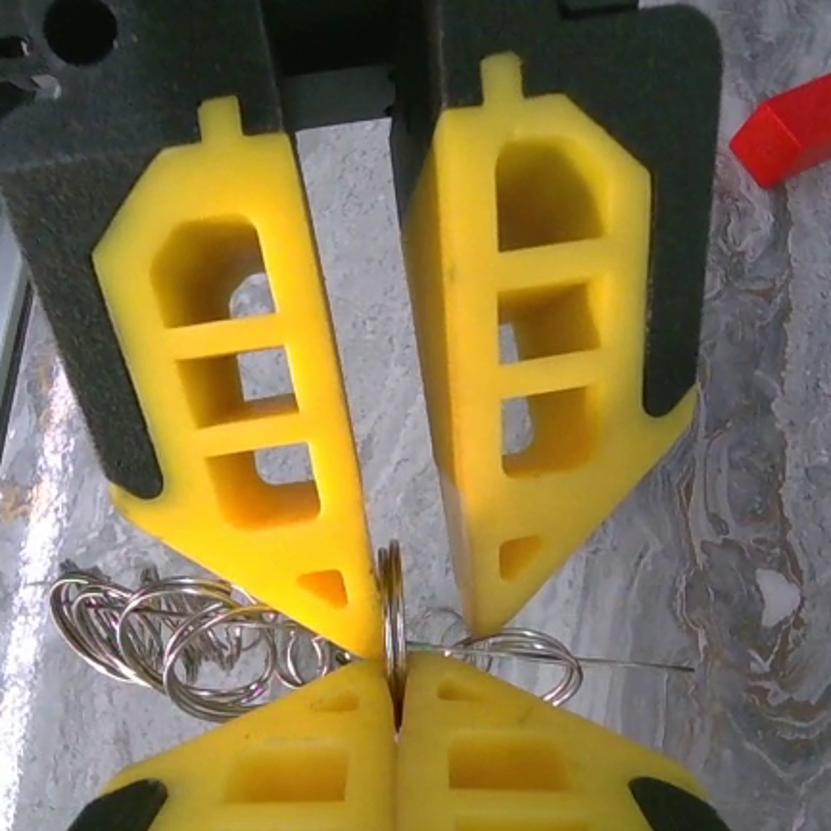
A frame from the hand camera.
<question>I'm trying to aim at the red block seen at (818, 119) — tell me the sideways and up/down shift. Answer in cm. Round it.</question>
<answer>19 right; 5 up</answer>
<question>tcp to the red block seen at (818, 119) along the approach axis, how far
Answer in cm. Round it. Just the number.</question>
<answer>29</answer>
